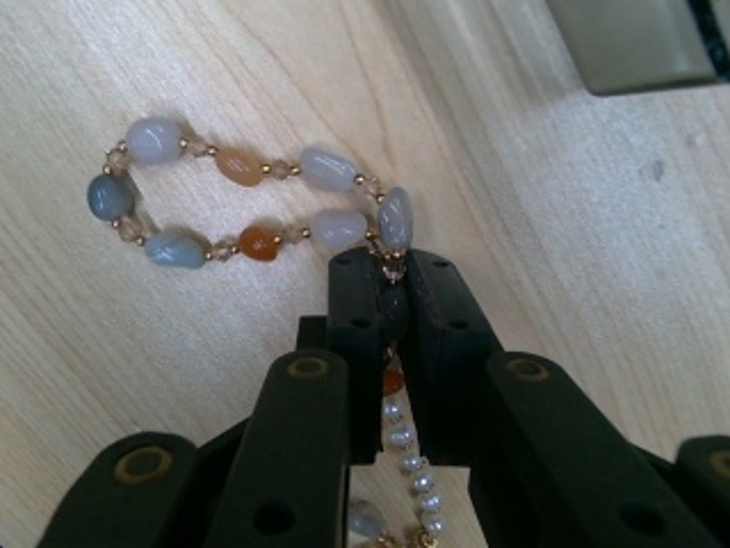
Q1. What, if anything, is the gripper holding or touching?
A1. A string of beads

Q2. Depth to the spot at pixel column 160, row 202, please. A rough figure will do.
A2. 4 inches.

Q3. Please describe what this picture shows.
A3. A dark gripper holds a string of multicoloured stone beads and small pearly beads over a light wood-grain surface, with part of a greyish object visible in the upper right corner.

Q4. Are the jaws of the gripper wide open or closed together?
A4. The jaws are closed together, with only a narrow gap between their tips.

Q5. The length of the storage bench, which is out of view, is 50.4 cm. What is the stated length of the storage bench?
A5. The stated length of the storage bench is 50.4 cm.

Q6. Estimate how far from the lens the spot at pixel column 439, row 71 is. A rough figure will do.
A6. 4 inches.

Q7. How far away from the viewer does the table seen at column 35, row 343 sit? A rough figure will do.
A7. 5 inches.

